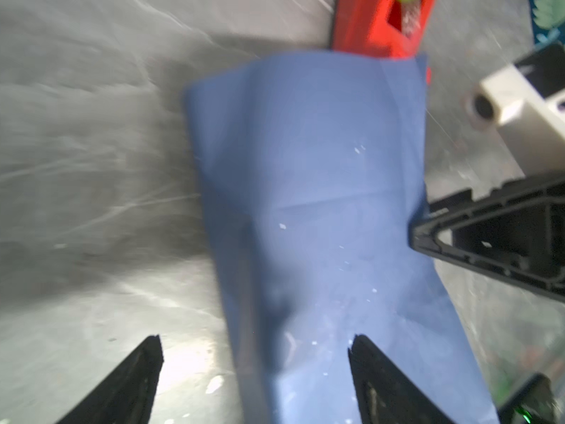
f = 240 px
> How much farther off is the point at 177,312 than the paper at 308,166? Answer in a sentence.
The depth of the point at 177,312 minus the depth of the paper at 308,166 comes out to 3.5 centimetres.
> I need the actual distance from the paper at 308,166 to the point at 357,154, not the on-screen one. Answer in a sentence.
The distance of the paper at 308,166 from the point at 357,154 is about 3.3 centimetres.
> Estimate the distance between the camera and the point at 364,311. Answer in a sentence.
The distance between the lens and the point at 364,311 is 14.2 centimetres.
> How far off is the point at 388,91 from whoever took this picture? Answer in a sentence.
The scene depth at the point at 388,91 is 15.5 centimetres.
> What distance is the point at 149,176 from the camera at? Answer in a sentence.
Looking through the camera, the point at 149,176 is about 15.8 centimetres away.
